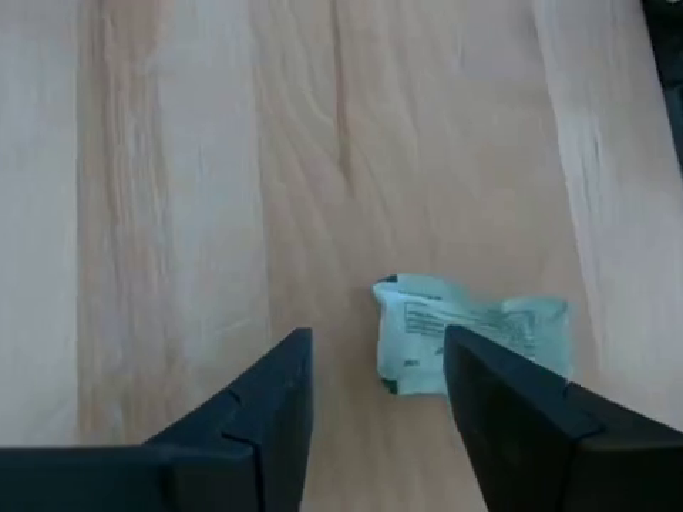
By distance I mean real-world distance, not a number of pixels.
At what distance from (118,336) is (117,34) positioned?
0.275 feet

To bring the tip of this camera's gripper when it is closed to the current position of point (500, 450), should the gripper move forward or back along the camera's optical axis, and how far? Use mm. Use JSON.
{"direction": "back", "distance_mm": 31}

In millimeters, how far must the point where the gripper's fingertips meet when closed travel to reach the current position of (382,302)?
13

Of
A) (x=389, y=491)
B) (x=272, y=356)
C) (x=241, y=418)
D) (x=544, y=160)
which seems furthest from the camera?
(x=544, y=160)

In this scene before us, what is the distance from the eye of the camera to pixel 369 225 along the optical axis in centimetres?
12.7

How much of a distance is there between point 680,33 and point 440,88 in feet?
0.287

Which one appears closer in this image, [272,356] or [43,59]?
[272,356]

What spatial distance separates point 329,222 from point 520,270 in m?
0.056

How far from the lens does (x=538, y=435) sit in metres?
0.067

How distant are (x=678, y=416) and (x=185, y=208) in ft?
0.493

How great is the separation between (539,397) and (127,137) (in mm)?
114

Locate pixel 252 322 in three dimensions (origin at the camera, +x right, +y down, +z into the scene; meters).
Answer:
(-0.023, 0.017, 0.116)

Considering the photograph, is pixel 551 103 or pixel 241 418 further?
pixel 551 103

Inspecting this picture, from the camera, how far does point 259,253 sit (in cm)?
12.0

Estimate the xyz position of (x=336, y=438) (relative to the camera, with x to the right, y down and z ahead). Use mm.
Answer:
(-1, 46, 115)

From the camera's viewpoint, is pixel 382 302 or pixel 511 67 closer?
pixel 382 302

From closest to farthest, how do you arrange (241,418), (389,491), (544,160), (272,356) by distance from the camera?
(241,418) → (272,356) → (389,491) → (544,160)

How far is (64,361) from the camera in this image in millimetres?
107

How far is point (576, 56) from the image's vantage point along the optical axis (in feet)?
0.495

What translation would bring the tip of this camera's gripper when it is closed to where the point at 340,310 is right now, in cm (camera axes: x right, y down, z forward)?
(-0.8, -0.6, 1.1)

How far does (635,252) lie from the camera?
0.140 metres

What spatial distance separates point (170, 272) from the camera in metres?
0.115

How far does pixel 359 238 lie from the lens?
0.413ft

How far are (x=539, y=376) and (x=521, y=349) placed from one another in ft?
0.157

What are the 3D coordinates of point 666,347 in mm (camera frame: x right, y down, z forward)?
(96, 27, 136)

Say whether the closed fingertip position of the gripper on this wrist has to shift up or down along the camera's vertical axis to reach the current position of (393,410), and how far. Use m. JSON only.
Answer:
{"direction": "down", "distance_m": 0.020}

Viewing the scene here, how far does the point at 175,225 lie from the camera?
11.8cm
